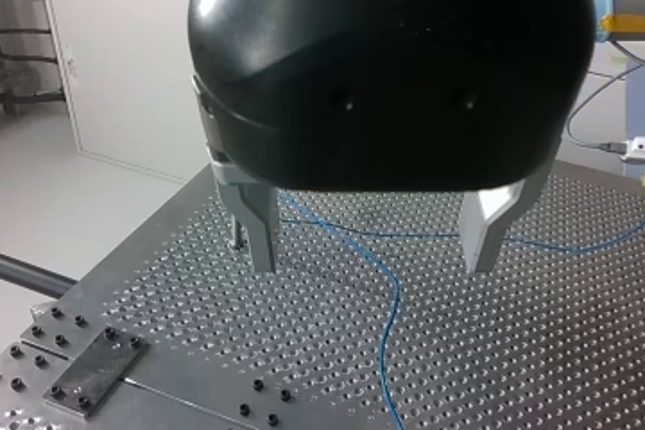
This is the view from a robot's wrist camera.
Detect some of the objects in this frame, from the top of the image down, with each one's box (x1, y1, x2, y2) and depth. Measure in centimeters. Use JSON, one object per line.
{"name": "white cabinet", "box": [47, 0, 208, 181], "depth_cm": 177.0}
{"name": "blue cable", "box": [280, 194, 405, 430], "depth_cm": 77.5}
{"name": "metal plate", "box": [43, 328, 147, 417], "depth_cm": 53.0}

